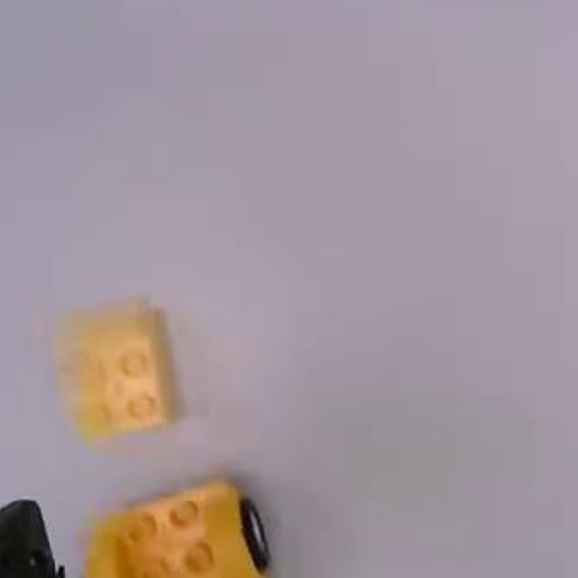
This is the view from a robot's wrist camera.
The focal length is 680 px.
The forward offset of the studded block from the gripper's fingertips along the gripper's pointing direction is 13.4 centimetres.
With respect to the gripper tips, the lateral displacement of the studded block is 9.3 centimetres to the left.
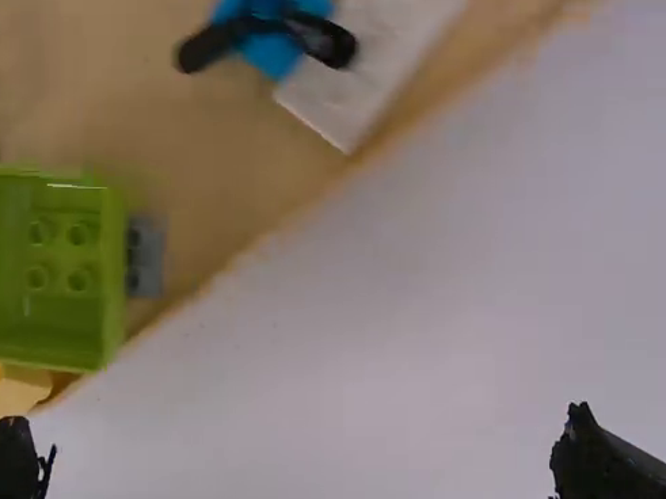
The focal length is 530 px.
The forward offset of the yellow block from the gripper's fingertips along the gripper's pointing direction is 7.7 centimetres.
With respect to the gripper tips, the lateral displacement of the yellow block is 10.3 centimetres to the left.
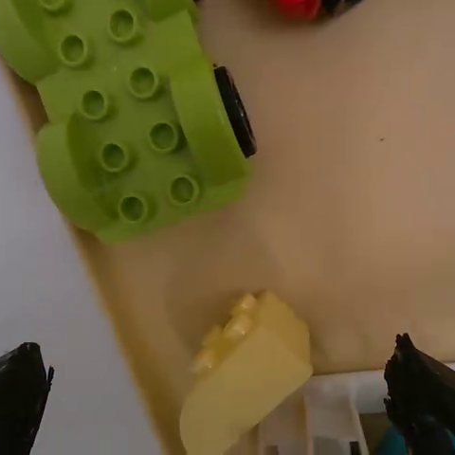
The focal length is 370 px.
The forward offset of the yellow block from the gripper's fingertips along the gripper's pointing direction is 1.3 centimetres.
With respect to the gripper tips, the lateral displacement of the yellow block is 1.3 centimetres to the right.
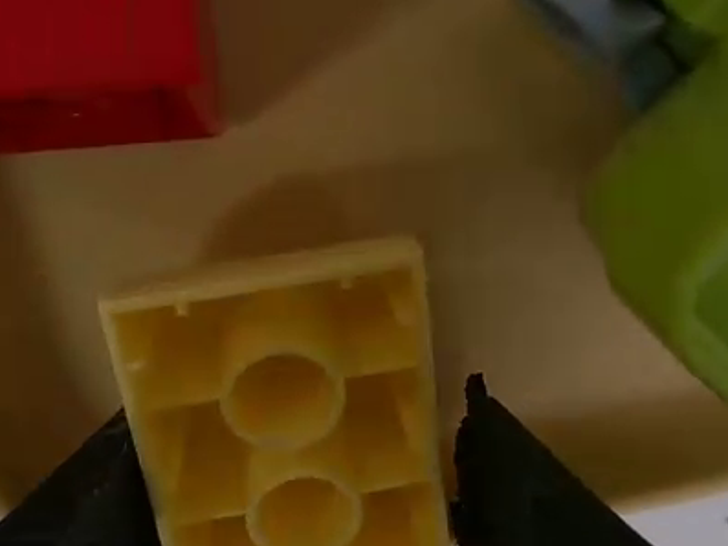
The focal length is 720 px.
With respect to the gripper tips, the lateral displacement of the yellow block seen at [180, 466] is 1.4 centimetres to the left.
